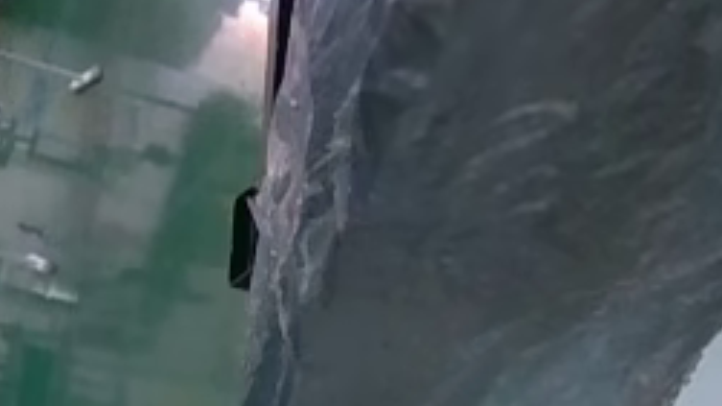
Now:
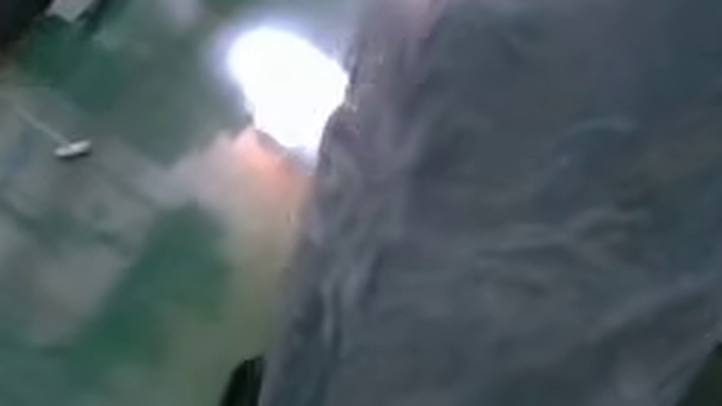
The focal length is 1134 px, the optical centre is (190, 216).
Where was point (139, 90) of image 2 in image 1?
[128, 0]
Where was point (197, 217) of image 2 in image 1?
[220, 102]
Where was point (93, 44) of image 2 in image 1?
out of view
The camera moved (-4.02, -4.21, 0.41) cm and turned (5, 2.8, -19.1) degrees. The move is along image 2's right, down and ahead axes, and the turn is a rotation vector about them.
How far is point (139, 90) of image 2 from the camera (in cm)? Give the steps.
Same point in image 1: (128, 0)
Lens distortion: small
With the camera's turn undone = (128, 0) rotated by (-5, -2.8, 19.1) degrees = (132, 82)
Parallax in y = 82 - 90 = -8 px, too small to triangulate
Estimated depth ≈ 523.1 cm
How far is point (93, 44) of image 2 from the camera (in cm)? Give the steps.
Same point in image 1: out of view, so can't triangulate
Estimated depth ≈ 667.0 cm
